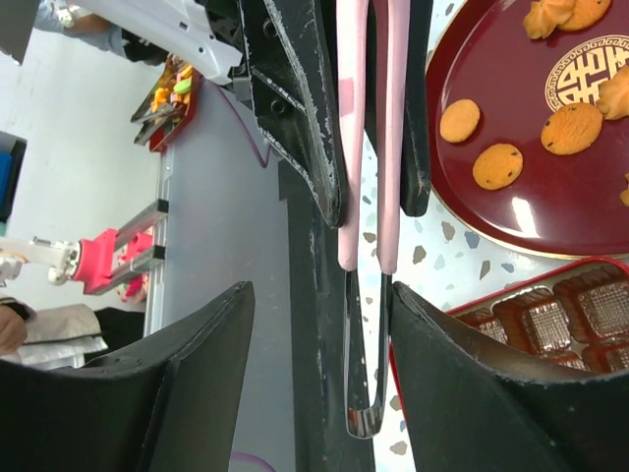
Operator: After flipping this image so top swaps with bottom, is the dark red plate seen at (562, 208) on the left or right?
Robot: right
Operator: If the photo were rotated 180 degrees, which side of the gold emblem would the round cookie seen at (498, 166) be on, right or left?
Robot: right
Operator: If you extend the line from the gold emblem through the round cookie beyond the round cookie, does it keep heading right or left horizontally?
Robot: left
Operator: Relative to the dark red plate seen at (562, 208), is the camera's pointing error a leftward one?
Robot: yes
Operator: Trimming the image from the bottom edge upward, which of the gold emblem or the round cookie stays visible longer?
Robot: the gold emblem
